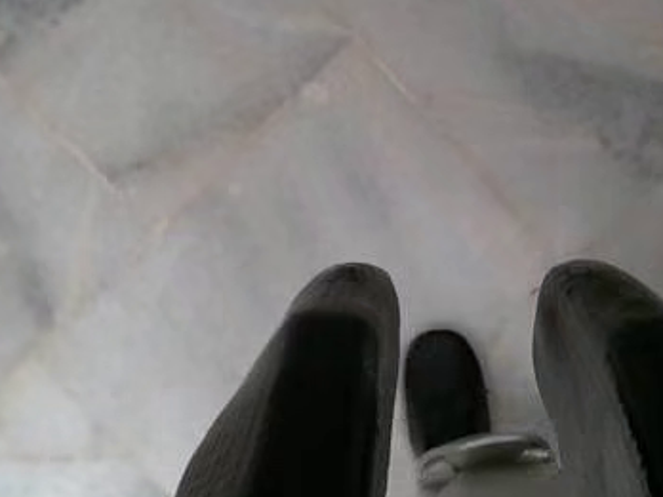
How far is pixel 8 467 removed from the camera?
0.70 metres

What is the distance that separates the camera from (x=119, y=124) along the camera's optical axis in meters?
0.70

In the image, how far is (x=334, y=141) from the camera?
0.67 metres

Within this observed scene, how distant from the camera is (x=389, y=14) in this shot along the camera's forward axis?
67.2 cm

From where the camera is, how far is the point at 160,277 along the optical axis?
68.7cm

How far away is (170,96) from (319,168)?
147mm

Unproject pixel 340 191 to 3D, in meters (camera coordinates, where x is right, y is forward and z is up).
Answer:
(0.008, 0.671, 0.049)

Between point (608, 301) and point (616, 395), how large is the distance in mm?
17

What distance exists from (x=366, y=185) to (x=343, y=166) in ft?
0.09

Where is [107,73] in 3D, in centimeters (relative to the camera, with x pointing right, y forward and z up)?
(-19.7, 70.4, 15.5)

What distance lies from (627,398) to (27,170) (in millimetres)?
711

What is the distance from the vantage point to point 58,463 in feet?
2.27

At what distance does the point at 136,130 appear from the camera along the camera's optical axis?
0.70 meters

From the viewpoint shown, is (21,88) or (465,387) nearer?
(465,387)

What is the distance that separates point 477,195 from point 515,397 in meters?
0.17

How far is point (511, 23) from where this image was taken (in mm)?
659

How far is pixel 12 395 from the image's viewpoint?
0.70m

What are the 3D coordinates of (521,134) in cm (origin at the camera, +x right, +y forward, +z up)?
(16.4, 65.3, 9.8)

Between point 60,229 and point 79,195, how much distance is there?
1.35 inches
